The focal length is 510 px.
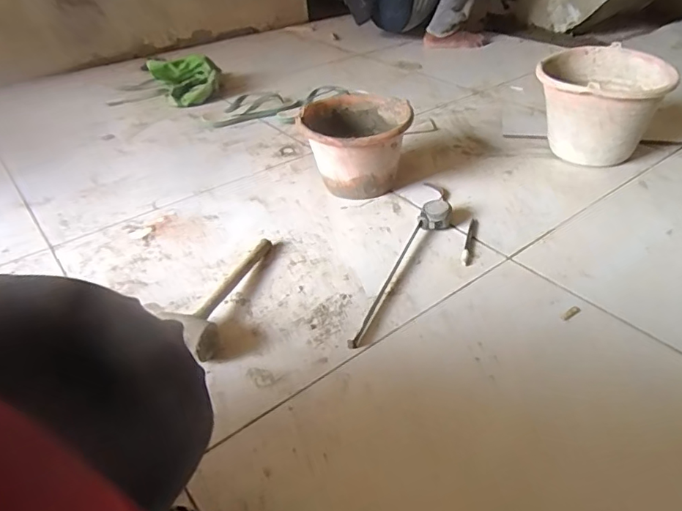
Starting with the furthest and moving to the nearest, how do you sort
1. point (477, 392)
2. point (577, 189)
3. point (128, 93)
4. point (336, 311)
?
point (128, 93) → point (577, 189) → point (336, 311) → point (477, 392)

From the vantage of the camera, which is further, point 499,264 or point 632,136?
point 632,136

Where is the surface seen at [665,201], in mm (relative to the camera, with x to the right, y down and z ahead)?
(695, -115, 1021)

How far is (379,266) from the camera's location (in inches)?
35.48

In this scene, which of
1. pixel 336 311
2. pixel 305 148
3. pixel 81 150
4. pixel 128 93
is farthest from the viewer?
pixel 128 93

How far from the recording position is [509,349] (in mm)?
713

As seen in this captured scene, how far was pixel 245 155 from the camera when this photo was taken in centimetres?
137.5

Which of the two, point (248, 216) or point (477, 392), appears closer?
point (477, 392)

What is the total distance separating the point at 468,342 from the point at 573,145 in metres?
0.660

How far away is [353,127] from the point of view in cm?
123.6

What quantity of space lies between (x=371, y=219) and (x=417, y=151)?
0.341 m

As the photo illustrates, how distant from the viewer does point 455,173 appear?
1.196 meters

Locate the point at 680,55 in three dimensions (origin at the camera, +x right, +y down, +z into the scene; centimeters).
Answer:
(136.6, -80.7, 191.5)

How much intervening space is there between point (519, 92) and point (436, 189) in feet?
2.591

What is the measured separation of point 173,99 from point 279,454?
59.38 inches

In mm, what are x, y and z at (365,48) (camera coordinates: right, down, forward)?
(120, -957, 2351)

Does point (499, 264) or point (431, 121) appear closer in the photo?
point (499, 264)

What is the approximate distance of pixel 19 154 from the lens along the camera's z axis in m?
1.533

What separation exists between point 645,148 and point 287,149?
93.6 cm

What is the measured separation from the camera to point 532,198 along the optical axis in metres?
1.058

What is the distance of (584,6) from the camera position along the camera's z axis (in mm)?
2176

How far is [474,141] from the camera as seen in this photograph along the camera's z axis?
4.367ft

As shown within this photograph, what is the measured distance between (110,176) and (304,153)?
19.10 inches
